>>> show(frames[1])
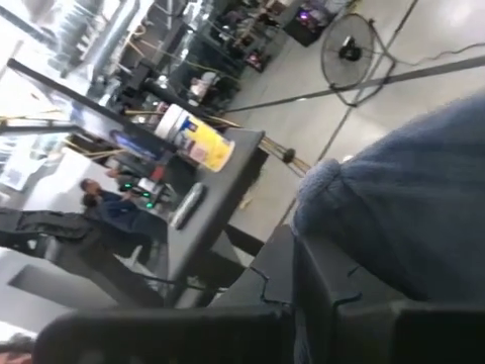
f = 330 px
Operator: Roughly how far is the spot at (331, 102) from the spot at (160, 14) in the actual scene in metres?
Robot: 3.43 m
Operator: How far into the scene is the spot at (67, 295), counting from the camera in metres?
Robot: 4.80 m
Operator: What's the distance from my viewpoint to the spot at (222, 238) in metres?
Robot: 1.04 m
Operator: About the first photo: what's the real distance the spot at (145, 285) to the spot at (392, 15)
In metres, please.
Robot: 3.17 m
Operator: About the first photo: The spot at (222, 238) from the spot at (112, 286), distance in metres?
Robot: 0.56 m
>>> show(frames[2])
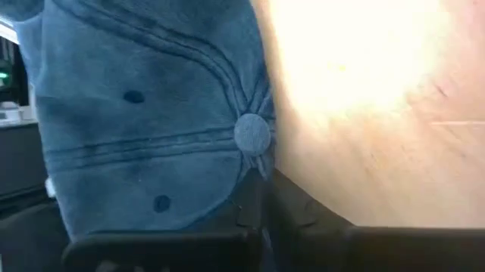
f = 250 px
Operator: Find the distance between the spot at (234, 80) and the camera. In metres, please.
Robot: 0.11 m
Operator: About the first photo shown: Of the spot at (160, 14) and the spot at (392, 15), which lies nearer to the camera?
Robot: the spot at (392, 15)
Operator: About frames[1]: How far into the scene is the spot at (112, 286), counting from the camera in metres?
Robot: 0.49 m
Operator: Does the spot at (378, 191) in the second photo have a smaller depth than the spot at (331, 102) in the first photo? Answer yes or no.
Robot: yes
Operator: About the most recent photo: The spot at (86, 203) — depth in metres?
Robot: 0.11 m
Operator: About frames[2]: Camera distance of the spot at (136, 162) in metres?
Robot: 0.12 m
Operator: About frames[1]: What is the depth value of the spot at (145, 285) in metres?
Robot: 0.52 m
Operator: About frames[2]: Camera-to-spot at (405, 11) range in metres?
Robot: 0.06 m
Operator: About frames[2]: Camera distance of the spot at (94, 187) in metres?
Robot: 0.12 m
